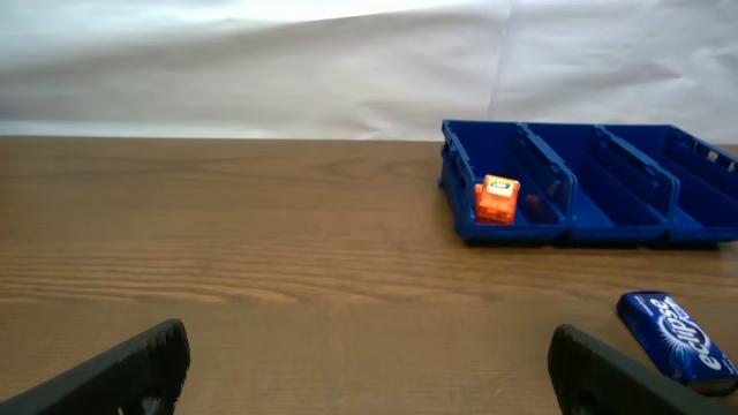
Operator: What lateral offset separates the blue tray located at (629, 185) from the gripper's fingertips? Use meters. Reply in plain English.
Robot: It's 0.272m right.
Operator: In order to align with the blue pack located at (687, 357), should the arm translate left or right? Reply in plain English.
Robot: Right for the blue pack located at (687, 357).
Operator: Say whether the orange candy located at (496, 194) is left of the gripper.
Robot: Nope.
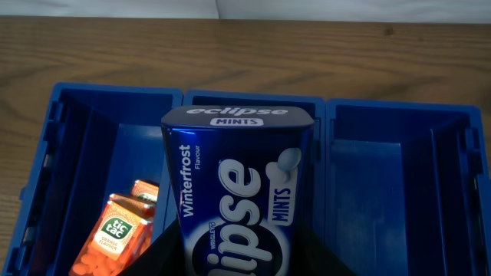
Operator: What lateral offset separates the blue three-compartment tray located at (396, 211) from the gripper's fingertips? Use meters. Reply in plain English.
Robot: It's 0.134m right.
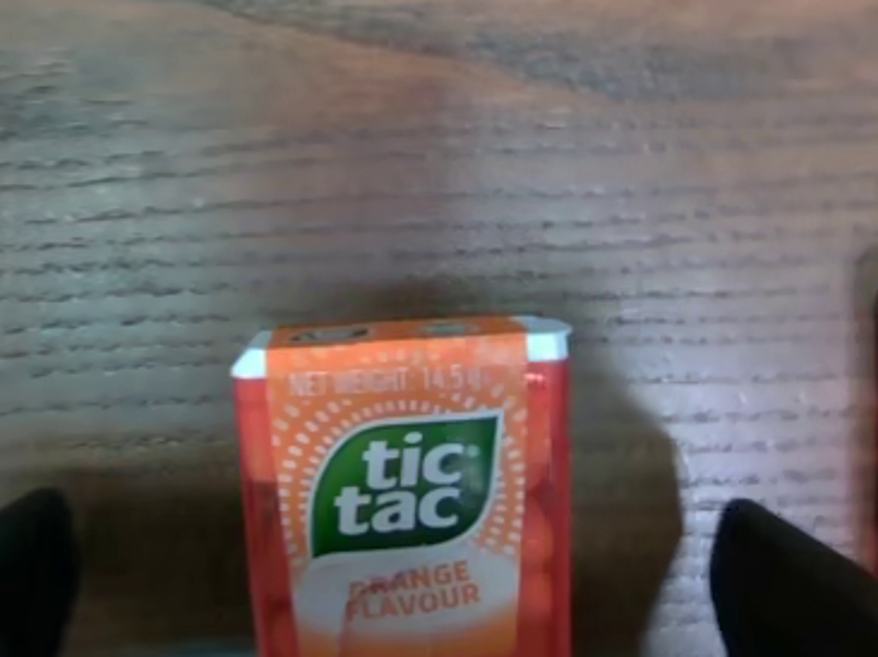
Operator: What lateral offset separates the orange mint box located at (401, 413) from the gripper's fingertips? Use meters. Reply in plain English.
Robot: It's 0.003m right.
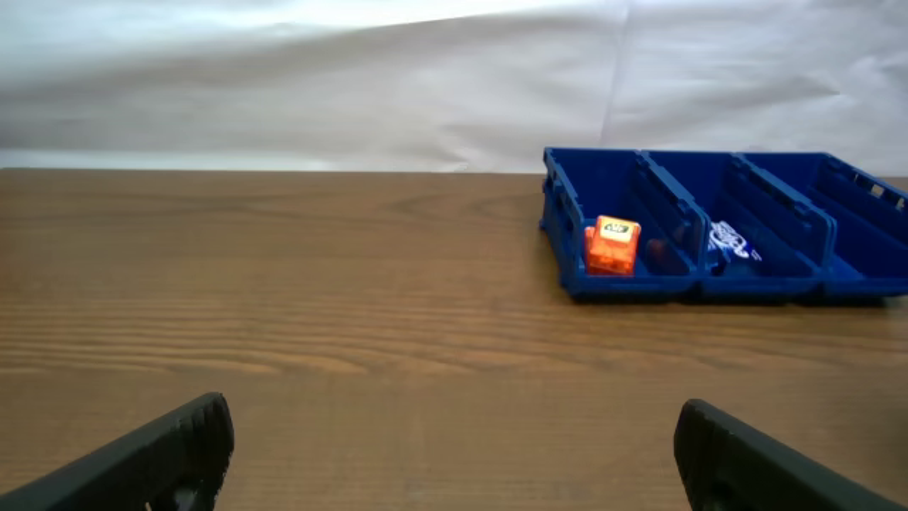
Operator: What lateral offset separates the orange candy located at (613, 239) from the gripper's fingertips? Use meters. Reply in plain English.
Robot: It's 0.125m right.
